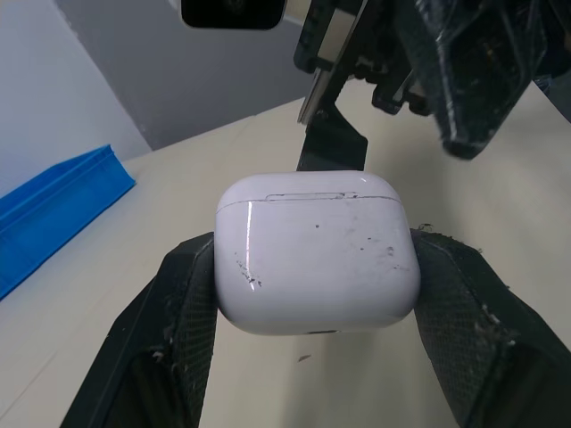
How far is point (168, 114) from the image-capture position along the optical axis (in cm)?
84.8

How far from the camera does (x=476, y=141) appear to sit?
0.07 meters

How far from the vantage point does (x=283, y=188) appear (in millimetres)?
88

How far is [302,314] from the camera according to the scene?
3.04 inches

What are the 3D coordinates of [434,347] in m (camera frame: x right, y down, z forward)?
(0.033, 0.030, 0.078)

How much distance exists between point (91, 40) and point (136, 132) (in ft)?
0.73

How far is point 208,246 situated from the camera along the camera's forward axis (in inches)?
3.34

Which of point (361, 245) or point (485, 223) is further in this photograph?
point (485, 223)

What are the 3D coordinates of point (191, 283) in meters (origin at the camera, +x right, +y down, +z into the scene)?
(-0.019, 0.014, 0.071)

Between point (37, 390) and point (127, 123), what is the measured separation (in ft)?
2.44

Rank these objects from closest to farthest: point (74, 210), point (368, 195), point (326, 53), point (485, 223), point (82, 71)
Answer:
point (368, 195)
point (326, 53)
point (485, 223)
point (74, 210)
point (82, 71)

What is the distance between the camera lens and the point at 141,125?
88.2 cm

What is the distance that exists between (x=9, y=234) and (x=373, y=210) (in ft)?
1.69

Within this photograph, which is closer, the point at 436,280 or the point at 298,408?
the point at 436,280

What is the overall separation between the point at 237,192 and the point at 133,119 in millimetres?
904

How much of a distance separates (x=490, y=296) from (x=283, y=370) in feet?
0.44

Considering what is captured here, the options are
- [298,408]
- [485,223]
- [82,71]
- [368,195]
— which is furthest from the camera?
[82,71]

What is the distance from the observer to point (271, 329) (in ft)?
0.27

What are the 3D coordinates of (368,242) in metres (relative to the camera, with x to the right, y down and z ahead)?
(0.019, 0.006, 0.080)

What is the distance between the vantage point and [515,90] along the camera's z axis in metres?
0.07

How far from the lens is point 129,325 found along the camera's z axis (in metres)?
0.06

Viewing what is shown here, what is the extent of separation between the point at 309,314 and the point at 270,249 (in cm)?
1.7

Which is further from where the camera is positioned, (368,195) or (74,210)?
(74,210)
